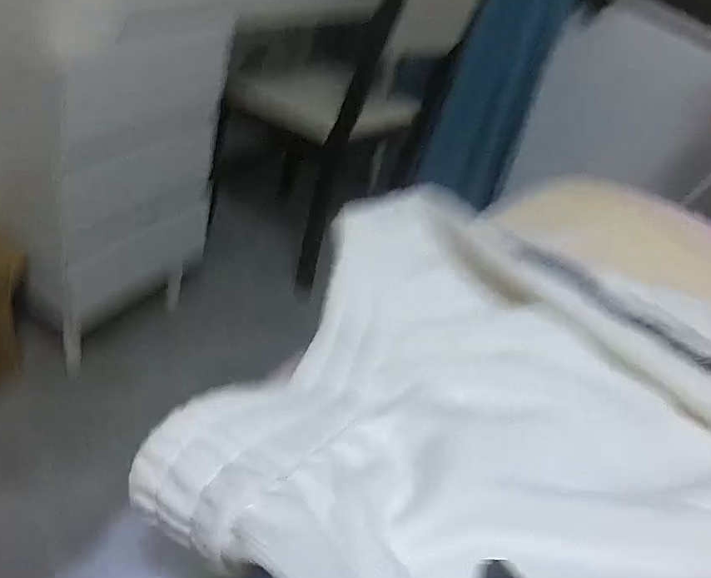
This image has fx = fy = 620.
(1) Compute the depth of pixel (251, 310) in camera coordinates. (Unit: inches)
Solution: Roughly 62.3 inches
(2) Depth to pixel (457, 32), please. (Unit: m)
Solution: Roughly 1.349 metres
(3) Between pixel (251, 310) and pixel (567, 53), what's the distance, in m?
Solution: Roughly 1.216 metres
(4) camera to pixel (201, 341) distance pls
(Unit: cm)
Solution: Roughly 144.8 centimetres
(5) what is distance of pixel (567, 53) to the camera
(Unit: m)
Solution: Roughly 1.757 metres
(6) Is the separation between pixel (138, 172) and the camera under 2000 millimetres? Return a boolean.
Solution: True
